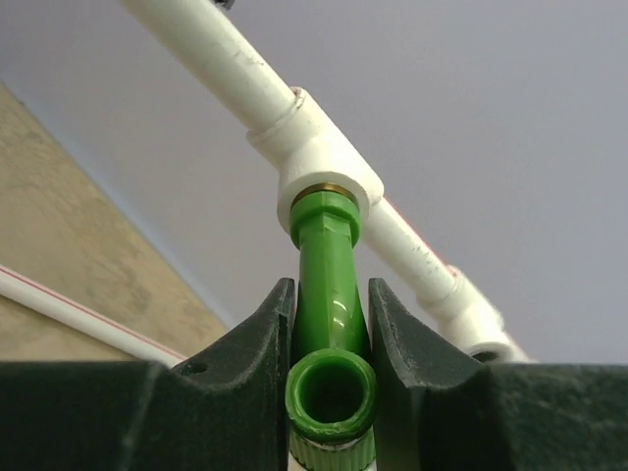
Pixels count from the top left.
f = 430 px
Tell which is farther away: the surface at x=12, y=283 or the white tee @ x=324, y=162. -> the surface at x=12, y=283
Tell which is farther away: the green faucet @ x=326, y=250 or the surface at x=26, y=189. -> the surface at x=26, y=189
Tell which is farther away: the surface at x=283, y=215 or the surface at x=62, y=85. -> the surface at x=62, y=85
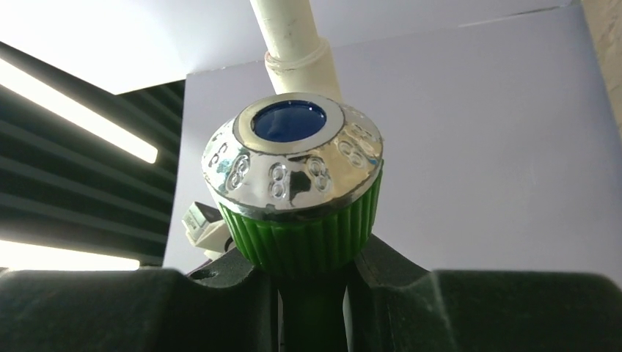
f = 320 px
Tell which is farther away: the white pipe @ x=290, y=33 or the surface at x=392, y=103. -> the surface at x=392, y=103
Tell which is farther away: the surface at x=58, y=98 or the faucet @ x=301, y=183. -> the surface at x=58, y=98
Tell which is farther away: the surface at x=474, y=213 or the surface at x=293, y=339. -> the surface at x=474, y=213
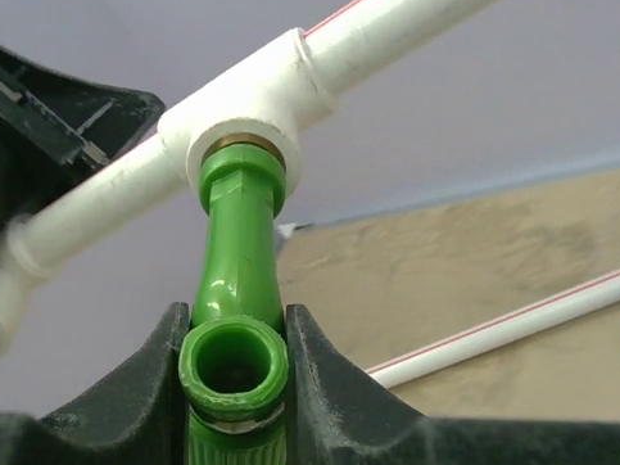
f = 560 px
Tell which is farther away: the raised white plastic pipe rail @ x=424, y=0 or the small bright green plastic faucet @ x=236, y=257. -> the raised white plastic pipe rail
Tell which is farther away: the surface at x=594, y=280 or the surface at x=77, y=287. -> the surface at x=77, y=287
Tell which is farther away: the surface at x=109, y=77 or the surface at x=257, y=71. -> the surface at x=109, y=77
